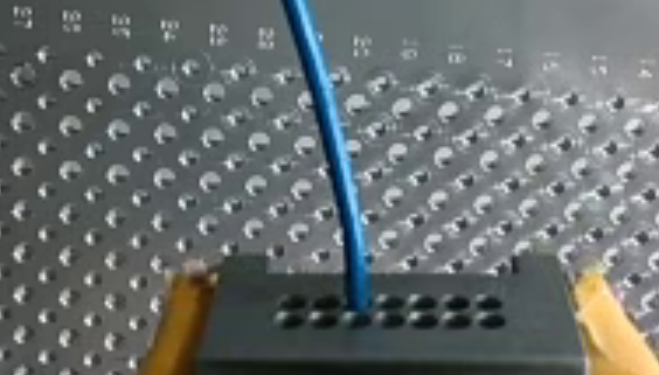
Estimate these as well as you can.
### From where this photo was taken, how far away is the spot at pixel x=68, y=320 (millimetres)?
Depth: 483 millimetres.

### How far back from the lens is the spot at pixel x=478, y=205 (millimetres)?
Around 461 millimetres.

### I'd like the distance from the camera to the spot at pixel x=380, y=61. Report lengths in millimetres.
I'd say 439 millimetres.

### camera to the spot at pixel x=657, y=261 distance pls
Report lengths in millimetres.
I'd say 468 millimetres.

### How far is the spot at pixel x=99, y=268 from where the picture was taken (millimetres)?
It's about 474 millimetres away.

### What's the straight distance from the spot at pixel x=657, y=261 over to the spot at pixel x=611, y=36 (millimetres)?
Approximately 106 millimetres.

